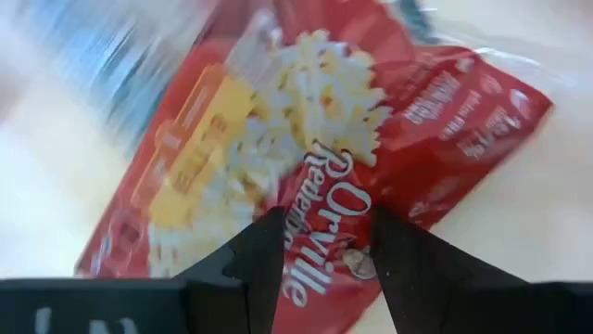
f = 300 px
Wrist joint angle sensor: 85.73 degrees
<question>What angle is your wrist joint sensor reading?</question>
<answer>85.73 degrees</answer>
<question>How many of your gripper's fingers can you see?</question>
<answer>I can see two of my gripper's fingers.</answer>
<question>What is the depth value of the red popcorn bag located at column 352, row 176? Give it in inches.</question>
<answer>3.6 inches</answer>
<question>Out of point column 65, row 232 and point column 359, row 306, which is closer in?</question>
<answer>Point column 359, row 306</answer>
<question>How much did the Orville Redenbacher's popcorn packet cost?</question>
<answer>I can't tell its price from the photo.</answer>
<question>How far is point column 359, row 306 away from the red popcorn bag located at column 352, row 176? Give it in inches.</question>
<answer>1.7 inches</answer>
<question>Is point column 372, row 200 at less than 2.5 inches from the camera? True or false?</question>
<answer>False</answer>
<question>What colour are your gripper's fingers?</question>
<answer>My gripper's fingers are black.</answer>
